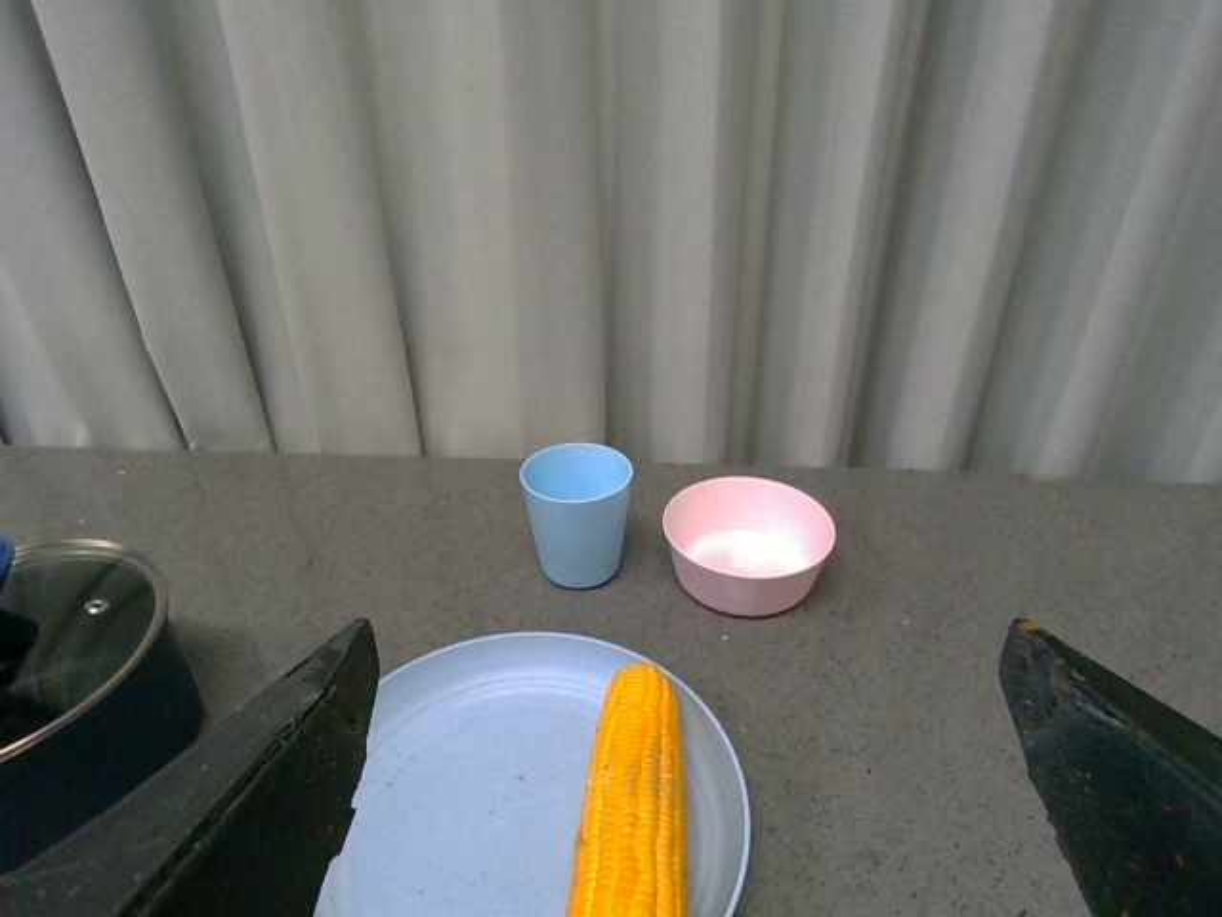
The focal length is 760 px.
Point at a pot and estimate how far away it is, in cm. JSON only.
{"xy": [100, 696], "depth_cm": 35.8}
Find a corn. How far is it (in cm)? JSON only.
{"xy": [631, 870], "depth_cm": 31.1}
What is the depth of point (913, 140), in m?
0.595
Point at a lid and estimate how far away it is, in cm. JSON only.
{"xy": [83, 602], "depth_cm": 44.4}
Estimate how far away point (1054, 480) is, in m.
0.675
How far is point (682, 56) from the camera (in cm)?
54.0
